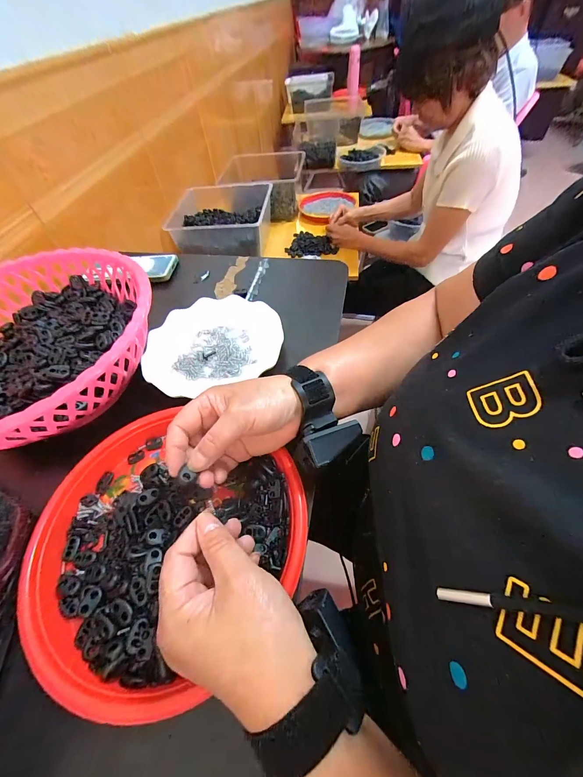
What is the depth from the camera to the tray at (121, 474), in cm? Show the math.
Edge pixels: (159, 410), (157, 722)
Actual span across the line of sight ≈ 28.2 cm
Apparent span = √((159 - 157)² + (722 - 410)²) = 312 px
Focal length ≈ 300 px
Depth = focal length × actual span / apparent span = 300 × 28.2 / 312 = 27.1 cm
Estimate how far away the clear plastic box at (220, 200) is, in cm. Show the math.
Edge pixels: (164, 224), (270, 223)
Actual span across the line of sight ≈ 34.7 cm
Apparent span = √((270 - 164)² + (224 - 223)²) = 106 px
Depth = focal length × actual span / apparent span = 300 × 34.7 / 106 = 98.2 cm
